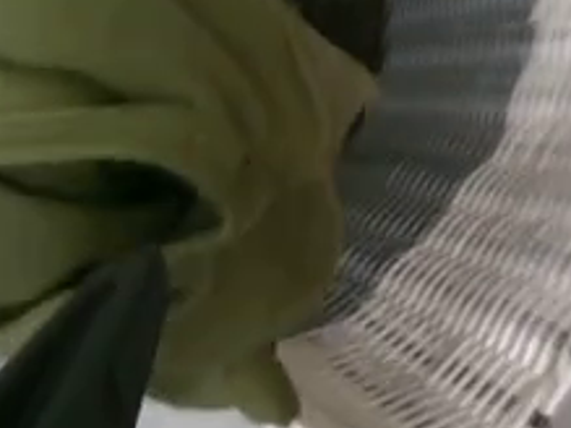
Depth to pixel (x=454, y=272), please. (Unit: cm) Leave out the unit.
41.0

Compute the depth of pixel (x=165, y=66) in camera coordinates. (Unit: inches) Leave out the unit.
7.6

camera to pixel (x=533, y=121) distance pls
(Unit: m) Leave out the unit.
0.438

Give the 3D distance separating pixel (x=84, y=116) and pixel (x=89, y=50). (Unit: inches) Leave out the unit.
0.6

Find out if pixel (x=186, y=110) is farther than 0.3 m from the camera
No.

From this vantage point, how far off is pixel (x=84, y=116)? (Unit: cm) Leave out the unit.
19.2

